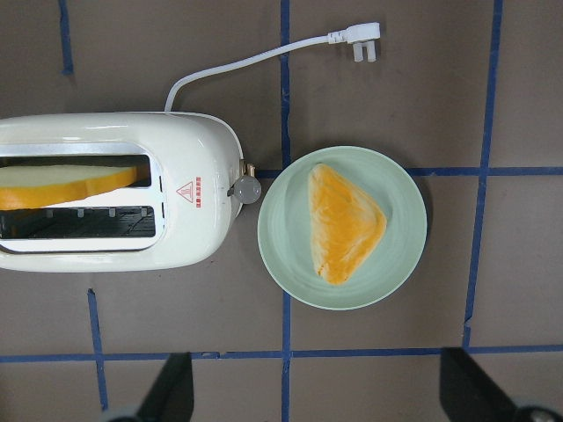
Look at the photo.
Depth aside, aligning with the toaster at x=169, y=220 needs a move of 4.2 inches to the left and 1.4 inches up.
Ignoring sideways offset, the toaster is ahead of the fingertips along the gripper's axis by 7.0 inches.
